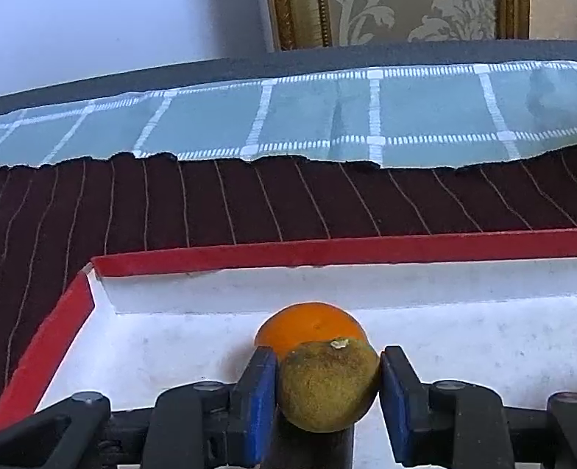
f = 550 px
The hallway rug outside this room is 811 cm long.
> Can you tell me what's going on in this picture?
A black two-fingered gripper holds a brownish-green round fruit over a white, red-rimmed tray, with an orange fruit behind it and striped and checked cloths in the background.
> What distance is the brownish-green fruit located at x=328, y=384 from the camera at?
roughly 13.5 centimeters
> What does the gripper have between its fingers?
A brownish-green round fruit
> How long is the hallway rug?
811 cm
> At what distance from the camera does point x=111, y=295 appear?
roughly 24.9 centimeters
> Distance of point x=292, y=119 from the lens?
roughly 41.8 centimeters
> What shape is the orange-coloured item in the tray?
Round
